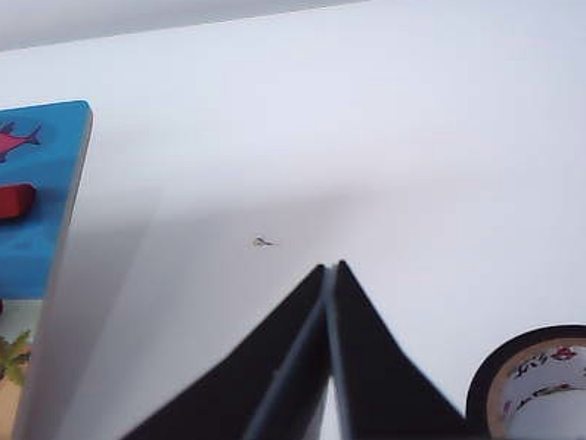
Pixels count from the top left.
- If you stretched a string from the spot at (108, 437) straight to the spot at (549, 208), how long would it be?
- roughly 0.185 m
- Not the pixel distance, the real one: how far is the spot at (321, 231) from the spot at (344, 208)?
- roughly 0.017 m
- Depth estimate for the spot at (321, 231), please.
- roughly 0.295 m
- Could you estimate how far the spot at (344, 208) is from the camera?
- roughly 0.304 m
